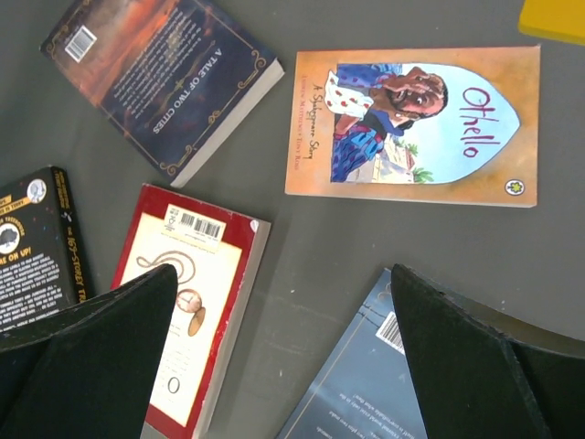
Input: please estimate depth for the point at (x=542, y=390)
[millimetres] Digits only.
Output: 61
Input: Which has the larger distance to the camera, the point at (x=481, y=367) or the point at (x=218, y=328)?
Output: point at (x=218, y=328)
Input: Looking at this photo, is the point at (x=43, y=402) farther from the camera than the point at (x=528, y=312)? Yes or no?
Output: no
